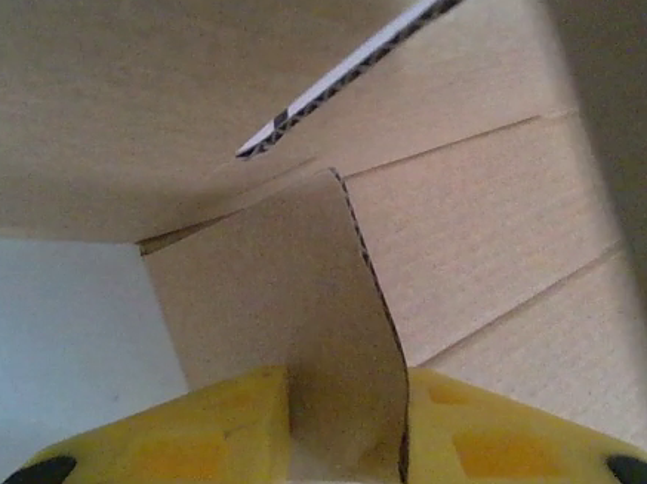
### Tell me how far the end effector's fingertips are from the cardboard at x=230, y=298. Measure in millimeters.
24 mm

